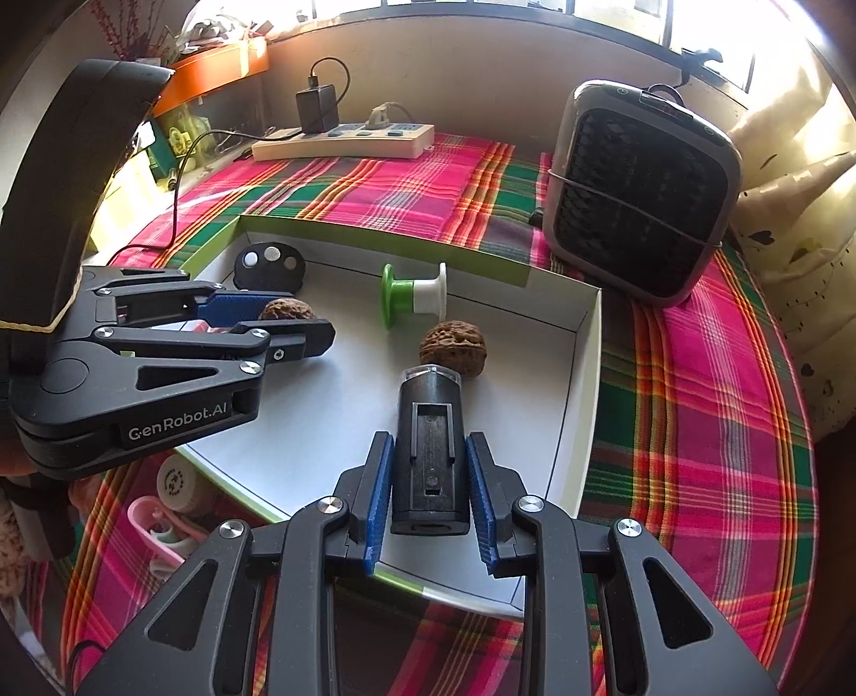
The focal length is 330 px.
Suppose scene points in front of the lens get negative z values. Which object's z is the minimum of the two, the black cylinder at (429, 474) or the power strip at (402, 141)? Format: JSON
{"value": "the power strip"}
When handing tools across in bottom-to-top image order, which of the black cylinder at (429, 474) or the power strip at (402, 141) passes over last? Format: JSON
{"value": "the power strip"}
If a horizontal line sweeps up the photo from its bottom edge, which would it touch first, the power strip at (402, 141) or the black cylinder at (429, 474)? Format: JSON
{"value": "the black cylinder"}
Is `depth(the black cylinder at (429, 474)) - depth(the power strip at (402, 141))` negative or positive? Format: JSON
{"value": "negative"}
